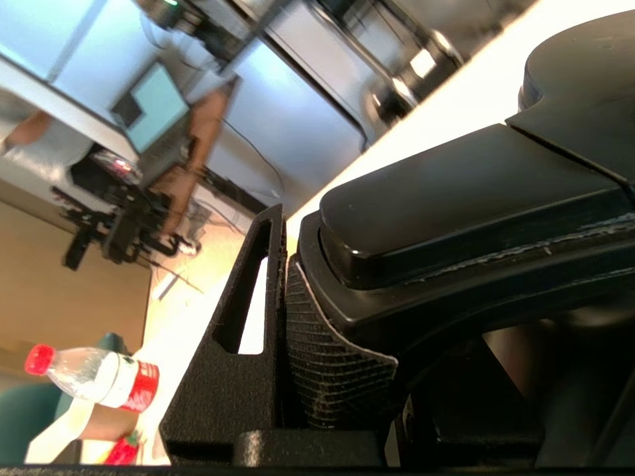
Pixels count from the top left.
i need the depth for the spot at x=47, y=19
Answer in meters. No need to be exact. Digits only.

1.3

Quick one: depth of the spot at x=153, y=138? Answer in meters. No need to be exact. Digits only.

1.5

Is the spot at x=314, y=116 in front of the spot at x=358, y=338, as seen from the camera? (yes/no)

no

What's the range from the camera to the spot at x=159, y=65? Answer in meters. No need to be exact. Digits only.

1.4

